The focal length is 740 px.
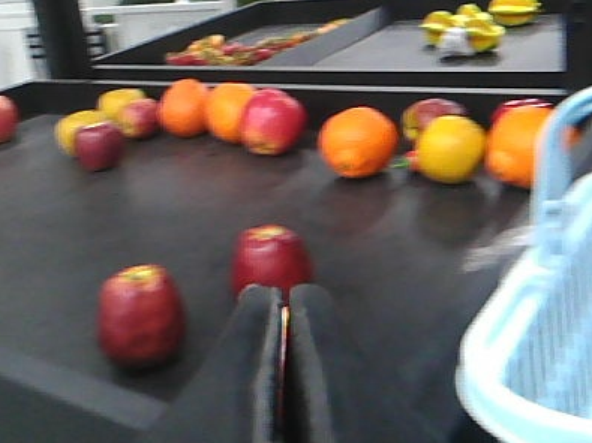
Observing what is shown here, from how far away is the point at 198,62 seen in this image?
173.0cm

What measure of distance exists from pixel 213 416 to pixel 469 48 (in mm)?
1462

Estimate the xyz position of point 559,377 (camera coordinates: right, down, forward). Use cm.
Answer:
(14.3, 8.5, 41.9)

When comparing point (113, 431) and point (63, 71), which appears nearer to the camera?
point (113, 431)

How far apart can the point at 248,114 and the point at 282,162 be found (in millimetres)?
86

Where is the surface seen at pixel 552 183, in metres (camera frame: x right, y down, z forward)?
(0.132, -0.020, 0.385)

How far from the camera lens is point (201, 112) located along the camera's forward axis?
1.21 meters

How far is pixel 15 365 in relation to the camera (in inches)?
20.85

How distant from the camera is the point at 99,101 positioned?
56.42 inches

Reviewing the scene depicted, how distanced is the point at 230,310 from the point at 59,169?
1.933ft

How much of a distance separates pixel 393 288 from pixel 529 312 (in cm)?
32.4

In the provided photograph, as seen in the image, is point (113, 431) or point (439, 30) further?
point (439, 30)

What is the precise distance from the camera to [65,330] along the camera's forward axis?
2.323ft

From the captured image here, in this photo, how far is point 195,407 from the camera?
0.08 metres

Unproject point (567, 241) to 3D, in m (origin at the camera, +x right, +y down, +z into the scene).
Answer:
(0.152, 0.011, 0.425)

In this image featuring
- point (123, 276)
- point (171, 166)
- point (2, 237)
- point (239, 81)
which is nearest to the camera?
point (123, 276)

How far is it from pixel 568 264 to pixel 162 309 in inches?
12.61

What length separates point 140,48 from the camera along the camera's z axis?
5.765 feet

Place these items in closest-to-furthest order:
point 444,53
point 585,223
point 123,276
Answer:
point 585,223, point 123,276, point 444,53

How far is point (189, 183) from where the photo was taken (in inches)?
40.73

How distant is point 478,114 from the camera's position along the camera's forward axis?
39.91 inches

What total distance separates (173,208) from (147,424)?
1.731ft

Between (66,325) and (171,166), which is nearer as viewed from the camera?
(66,325)
